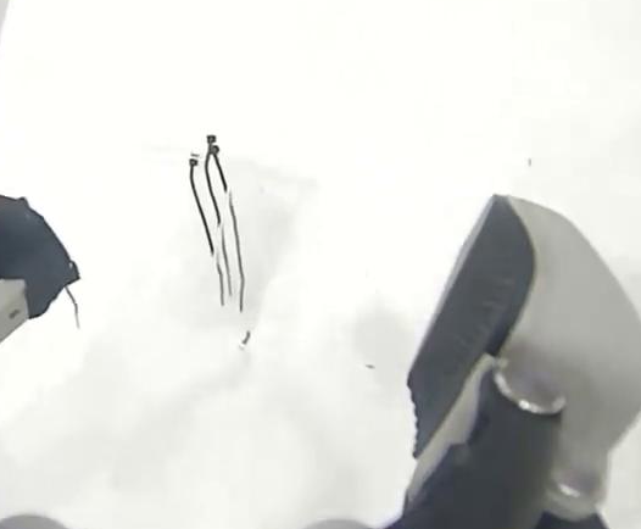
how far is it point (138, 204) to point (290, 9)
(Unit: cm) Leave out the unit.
16.5
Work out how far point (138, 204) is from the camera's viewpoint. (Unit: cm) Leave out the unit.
36.3
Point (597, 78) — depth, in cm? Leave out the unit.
22.1
